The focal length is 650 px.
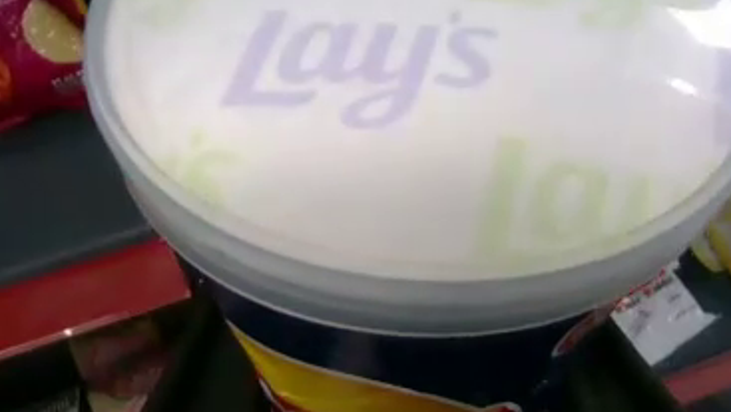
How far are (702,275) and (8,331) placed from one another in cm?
76.9

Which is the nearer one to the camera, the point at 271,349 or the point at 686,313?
the point at 271,349

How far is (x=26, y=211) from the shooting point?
41.3 centimetres

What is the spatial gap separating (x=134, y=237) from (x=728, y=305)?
700 millimetres

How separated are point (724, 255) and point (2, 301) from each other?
792mm

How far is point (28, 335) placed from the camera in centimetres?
36.6

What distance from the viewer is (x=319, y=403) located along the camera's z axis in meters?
0.073

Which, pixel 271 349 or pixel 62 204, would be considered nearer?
pixel 271 349

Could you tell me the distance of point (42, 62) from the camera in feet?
1.575

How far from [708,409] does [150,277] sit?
106.0 cm

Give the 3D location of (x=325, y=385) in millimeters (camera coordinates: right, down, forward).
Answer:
(-4, 20, 69)

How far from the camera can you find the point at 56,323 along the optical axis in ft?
1.208

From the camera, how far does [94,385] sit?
2.596ft

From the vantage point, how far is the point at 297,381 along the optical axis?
0.071 meters

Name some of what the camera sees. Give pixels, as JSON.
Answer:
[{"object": "dark blue chip can", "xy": [425, 122]}]

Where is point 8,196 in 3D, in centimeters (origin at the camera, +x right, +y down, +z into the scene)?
(-24.1, -0.6, 43.1)

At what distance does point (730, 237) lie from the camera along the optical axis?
81.9 centimetres
